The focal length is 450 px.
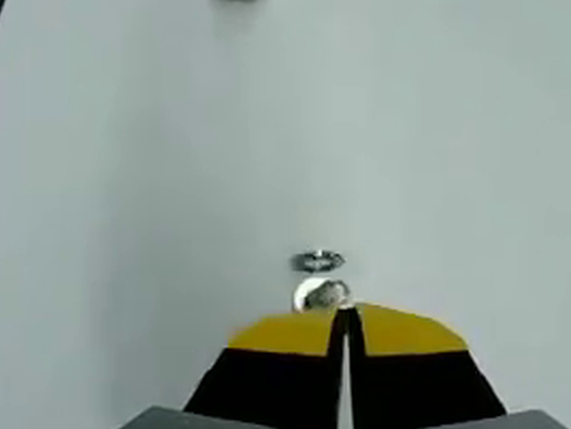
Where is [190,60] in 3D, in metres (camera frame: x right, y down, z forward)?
(-0.053, -0.081, 0.231)

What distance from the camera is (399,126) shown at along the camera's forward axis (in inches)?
9.07

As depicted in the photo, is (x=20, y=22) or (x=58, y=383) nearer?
(x=58, y=383)

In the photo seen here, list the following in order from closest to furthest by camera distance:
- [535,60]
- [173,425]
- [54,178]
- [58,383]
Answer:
[173,425], [58,383], [54,178], [535,60]

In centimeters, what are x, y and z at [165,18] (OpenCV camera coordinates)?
(-7.2, -11.0, 23.7)

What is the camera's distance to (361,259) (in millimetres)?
212

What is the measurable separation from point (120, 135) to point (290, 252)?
10.4cm

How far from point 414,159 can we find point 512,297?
9.1cm

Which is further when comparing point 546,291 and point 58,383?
point 546,291

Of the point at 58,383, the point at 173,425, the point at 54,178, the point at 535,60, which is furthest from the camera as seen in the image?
the point at 535,60

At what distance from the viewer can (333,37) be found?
0.791 ft

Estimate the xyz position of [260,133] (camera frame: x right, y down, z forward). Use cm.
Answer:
(-1.2, -4.1, 22.4)

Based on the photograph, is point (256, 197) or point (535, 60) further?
point (535, 60)

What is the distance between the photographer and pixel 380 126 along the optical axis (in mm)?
230

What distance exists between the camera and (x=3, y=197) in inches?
8.08

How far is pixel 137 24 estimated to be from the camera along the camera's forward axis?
0.23 m

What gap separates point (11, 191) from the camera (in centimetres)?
20.6

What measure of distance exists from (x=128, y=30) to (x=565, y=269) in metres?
0.28

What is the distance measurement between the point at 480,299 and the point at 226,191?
0.14 metres

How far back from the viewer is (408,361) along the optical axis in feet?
0.30

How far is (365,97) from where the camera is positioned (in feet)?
0.76

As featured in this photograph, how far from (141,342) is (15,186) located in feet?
0.34

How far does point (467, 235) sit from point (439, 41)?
119mm
